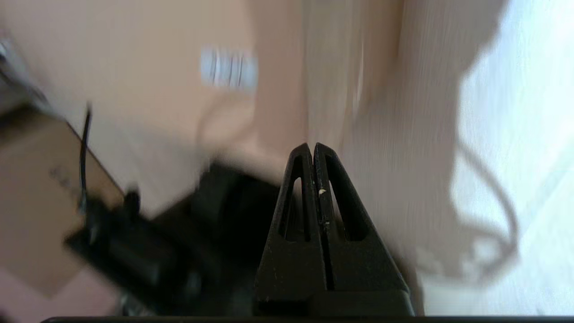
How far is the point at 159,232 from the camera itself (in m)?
0.335

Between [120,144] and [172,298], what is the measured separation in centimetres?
61.1

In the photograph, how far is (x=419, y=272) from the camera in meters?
0.386

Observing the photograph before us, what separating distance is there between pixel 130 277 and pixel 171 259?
47 millimetres

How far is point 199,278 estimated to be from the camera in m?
0.300

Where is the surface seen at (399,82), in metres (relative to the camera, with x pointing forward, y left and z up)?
(0.260, -0.100, 0.073)

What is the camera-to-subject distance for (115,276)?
0.301m

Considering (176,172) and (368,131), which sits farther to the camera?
(176,172)

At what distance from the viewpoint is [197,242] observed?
13.08 inches

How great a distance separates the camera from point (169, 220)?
36.2 centimetres

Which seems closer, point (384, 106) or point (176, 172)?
point (384, 106)

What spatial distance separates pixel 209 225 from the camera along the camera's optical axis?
1.174 ft

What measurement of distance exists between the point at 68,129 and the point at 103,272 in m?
0.850

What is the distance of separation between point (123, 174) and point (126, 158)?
0.449ft

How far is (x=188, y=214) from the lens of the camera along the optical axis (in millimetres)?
373

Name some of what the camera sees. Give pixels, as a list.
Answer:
- box (42, 185)

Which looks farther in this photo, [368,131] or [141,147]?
[141,147]

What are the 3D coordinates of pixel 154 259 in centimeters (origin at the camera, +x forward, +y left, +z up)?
(29.8, 14.0, -10.0)
